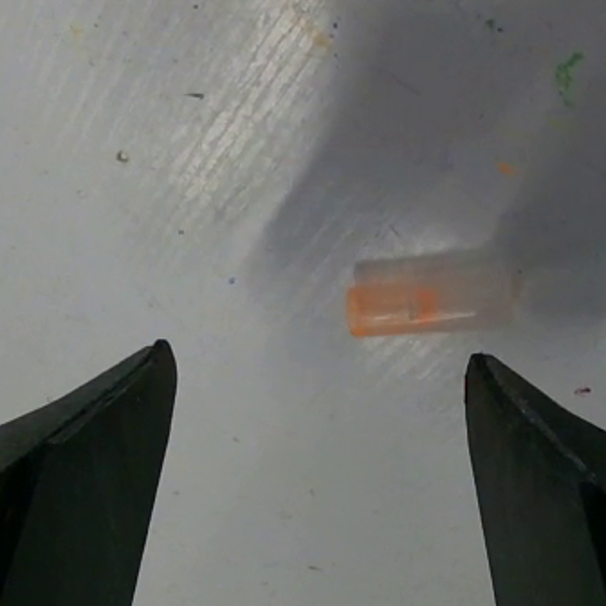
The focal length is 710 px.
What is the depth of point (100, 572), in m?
0.107
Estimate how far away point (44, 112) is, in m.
0.168
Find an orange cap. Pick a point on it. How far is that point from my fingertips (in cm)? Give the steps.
Where the fingertips would meet: pixel (319, 366), depth ≈ 14.9 cm
Orange cap: pixel (431, 298), depth ≈ 17.2 cm
Forward = object depth - fingertip depth = 17.2 - 14.9 = 2.3 cm
Right of the fingertips ≈ 2.6 cm
Down from the fingertips ≈ -1.4 cm
Straight-line distance = sqrt(forward^2 + right^2 + down^2) = sqrt(2.3^2 + 2.6^2 + (-1.4)^2) = 3.7 cm
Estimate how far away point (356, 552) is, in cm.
22.2
